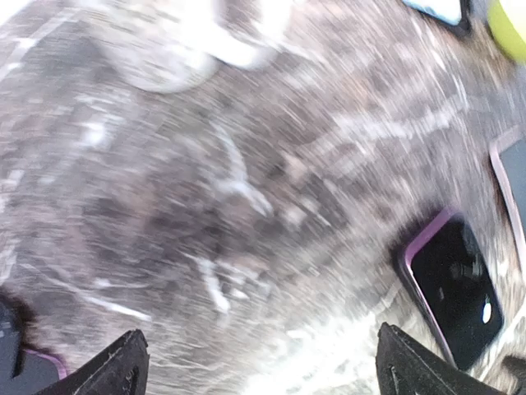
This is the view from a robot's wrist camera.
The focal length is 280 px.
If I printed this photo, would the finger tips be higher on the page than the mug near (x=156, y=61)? No.
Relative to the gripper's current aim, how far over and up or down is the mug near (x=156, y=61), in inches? That's 2.6 in left and 4.0 in up.
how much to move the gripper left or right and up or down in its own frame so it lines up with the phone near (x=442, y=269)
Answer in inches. You'd move 5.4 in right and 1.3 in down.
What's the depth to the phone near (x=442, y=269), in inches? It's roughly 6.9 in from the lens.
